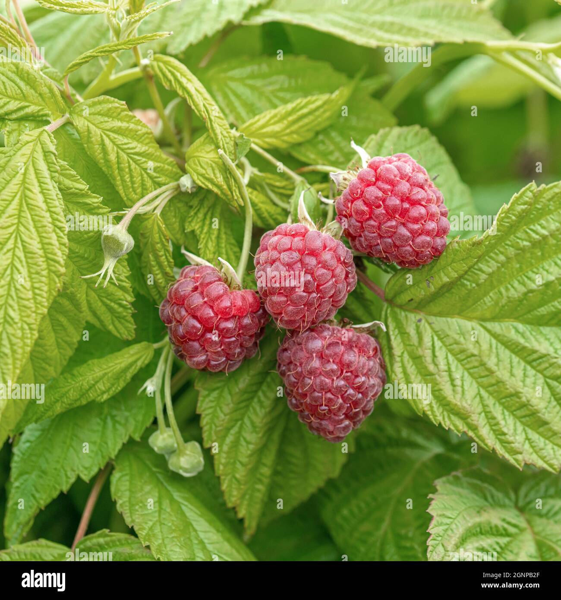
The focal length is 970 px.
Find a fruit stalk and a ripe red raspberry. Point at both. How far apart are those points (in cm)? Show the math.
Fruit stalk: at (247, 215), depth ≈ 18.1 cm
Ripe red raspberry: at (332, 377), depth ≈ 17.7 cm
Gap across the image ≈ 3.4 cm
Depth gap = 18.1 − 17.7 = 0.4 cm
Straight-line distance = √(gap across the image² + depth gap²) = √(3.4² + 0.4²) = 3.4 cm
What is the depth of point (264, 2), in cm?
21.2
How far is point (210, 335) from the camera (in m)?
0.175
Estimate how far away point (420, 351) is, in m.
0.187
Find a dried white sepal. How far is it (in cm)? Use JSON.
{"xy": [305, 213], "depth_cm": 17.6}
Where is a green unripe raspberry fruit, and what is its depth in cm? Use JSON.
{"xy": [187, 460], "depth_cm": 19.2}
